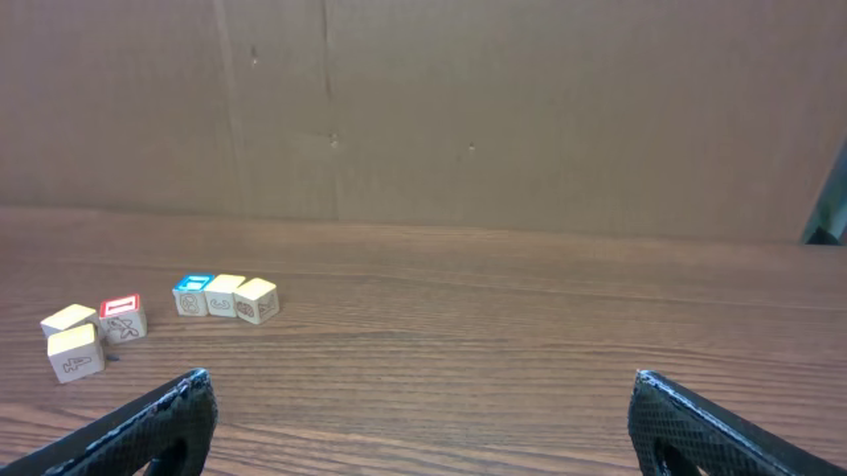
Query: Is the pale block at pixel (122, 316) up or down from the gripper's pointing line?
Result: down
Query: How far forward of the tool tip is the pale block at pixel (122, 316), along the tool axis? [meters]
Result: 0.243 meters
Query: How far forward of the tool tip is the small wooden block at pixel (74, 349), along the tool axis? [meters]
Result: 0.196 meters
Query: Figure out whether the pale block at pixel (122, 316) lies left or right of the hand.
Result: left
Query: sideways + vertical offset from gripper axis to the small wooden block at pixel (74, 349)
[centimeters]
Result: 27.6 centimeters left, 15.2 centimeters down
